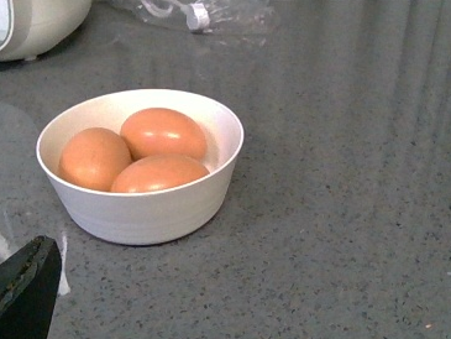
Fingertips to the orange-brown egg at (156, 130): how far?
The gap is 21 centimetres.
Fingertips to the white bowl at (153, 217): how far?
The gap is 15 centimetres.
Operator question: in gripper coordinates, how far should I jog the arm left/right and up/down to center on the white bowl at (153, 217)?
Move 4 centimetres left and 9 centimetres down.
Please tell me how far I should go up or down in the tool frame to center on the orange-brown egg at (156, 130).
It's 8 centimetres down.
